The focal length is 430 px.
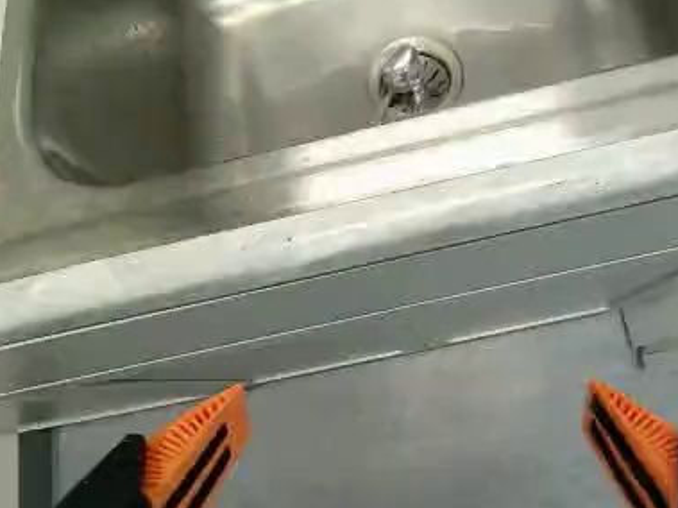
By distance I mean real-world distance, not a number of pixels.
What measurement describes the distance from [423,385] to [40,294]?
1.02 m

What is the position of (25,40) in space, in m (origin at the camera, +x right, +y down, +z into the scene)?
(-0.203, -0.140, 0.332)

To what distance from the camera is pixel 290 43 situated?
20.92 inches

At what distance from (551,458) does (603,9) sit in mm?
1006

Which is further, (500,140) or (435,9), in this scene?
(435,9)

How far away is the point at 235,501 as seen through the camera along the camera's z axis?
1.18 m

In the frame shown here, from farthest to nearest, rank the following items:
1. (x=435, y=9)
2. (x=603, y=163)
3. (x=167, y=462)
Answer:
(x=435, y=9)
(x=603, y=163)
(x=167, y=462)

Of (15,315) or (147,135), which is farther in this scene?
(147,135)

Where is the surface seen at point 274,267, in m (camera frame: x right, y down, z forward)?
(-0.037, 0.009, 0.264)

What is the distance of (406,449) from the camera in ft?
3.64

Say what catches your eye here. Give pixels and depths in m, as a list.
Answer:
- sink (271, 181): 0.269 m

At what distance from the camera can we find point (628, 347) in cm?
101.8

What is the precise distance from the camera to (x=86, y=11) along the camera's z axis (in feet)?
1.29

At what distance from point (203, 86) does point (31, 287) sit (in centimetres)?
33.6

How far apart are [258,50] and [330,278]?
365 millimetres

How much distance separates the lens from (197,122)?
0.51 m

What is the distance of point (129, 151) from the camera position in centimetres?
41.2

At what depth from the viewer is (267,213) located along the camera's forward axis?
26.4 centimetres
